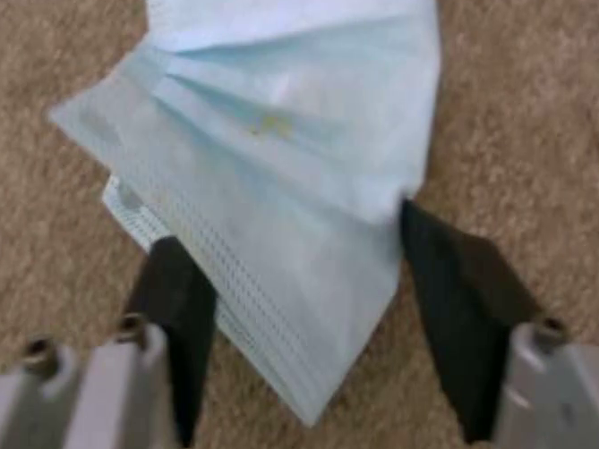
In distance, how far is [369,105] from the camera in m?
0.128

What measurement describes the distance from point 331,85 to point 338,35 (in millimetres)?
11

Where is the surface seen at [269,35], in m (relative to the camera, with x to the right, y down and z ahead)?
(-0.009, -0.040, 0.123)

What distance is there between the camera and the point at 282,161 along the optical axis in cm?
12.2

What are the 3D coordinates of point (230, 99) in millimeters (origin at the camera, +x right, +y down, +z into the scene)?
(-20, -26, 122)

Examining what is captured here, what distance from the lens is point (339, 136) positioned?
0.414ft

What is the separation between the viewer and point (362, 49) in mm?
129

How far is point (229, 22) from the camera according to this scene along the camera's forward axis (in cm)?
12.4

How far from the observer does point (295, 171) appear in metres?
0.123

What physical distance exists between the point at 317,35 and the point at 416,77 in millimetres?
31

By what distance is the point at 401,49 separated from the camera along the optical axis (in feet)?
0.427

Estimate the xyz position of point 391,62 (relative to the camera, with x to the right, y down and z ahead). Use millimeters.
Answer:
(27, -36, 130)

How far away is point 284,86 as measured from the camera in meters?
0.124

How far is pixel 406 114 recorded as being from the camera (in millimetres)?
129
